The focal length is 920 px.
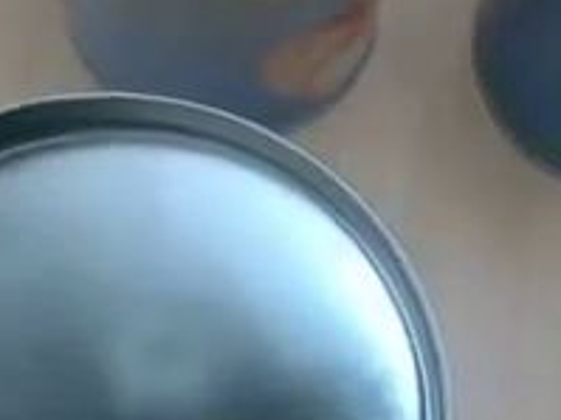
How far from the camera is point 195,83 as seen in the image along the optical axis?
19.3 centimetres

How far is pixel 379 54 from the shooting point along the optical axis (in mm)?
264

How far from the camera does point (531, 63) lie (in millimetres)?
190

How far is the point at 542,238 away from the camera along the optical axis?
9.80 inches

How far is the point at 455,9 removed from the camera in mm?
270

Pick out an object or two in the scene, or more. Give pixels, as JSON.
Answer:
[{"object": "silver lid", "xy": [88, 401]}]

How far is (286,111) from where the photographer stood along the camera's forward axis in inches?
8.40
